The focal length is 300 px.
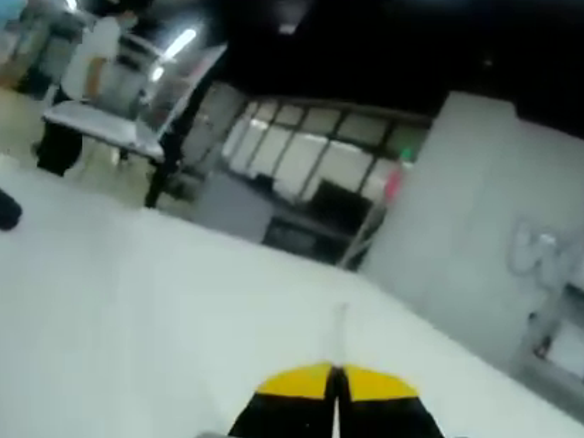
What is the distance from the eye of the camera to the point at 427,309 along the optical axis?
89.19 inches

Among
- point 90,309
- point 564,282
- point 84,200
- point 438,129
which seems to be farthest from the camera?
point 438,129

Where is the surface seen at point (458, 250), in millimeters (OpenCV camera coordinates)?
(1402, 263, 2249)

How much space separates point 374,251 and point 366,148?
182.5 centimetres

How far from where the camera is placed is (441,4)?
173.1 centimetres

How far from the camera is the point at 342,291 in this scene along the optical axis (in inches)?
31.12

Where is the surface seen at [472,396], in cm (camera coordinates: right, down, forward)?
(34.0, 34.8, 42.8)

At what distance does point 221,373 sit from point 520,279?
249.0 centimetres

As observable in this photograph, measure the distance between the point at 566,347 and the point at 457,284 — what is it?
109.1 centimetres

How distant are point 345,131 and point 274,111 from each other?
5.563 feet

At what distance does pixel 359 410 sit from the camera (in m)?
0.071

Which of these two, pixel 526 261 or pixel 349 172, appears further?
pixel 349 172

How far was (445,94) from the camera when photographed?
9.037ft

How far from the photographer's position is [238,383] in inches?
10.36

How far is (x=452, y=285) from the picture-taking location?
2176mm

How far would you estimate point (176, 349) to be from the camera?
0.266m

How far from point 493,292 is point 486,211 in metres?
0.700

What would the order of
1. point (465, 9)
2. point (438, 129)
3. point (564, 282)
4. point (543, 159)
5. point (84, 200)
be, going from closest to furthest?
1. point (84, 200)
2. point (564, 282)
3. point (465, 9)
4. point (543, 159)
5. point (438, 129)

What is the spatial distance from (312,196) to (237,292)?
375.2 centimetres

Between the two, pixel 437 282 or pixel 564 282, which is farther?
pixel 437 282

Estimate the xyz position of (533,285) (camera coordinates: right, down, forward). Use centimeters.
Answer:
(189.5, 52.9, 176.3)

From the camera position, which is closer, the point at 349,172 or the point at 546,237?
the point at 546,237

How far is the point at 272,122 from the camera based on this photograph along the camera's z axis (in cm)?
531.0
